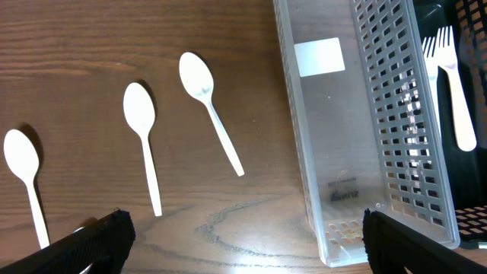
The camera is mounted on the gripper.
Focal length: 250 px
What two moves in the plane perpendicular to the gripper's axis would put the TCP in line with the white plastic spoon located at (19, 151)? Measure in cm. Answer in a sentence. The alignment correction needed for the white plastic spoon located at (19, 151) in the gripper's own frame is 28.3 cm to the left and 7.8 cm down.
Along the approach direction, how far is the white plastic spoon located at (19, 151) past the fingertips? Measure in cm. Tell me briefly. 19.6 cm or so.
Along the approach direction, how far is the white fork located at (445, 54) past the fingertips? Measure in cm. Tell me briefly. 25.8 cm or so.
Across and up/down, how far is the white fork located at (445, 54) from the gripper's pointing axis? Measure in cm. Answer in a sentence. To line the gripper up with the white fork located at (445, 54) in its own frame, it should move 25.6 cm to the right and 3.0 cm up.
